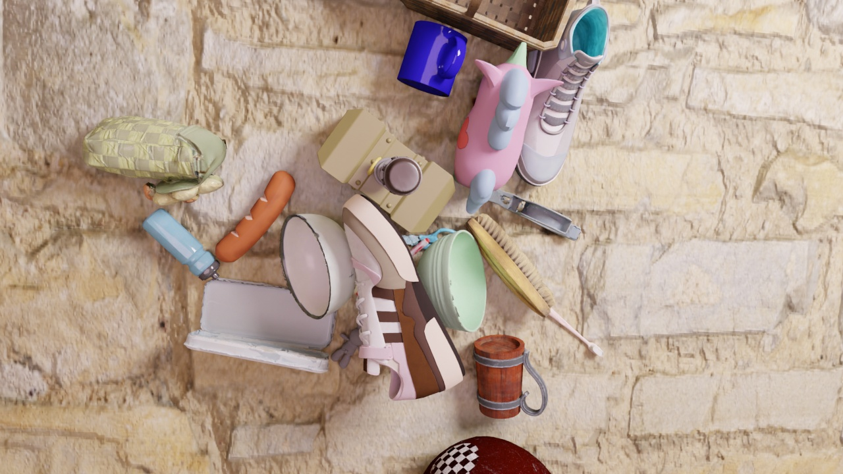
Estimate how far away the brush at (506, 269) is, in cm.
93.8
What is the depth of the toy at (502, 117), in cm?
84.8
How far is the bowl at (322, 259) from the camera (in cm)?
87.4
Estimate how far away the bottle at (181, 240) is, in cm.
89.2
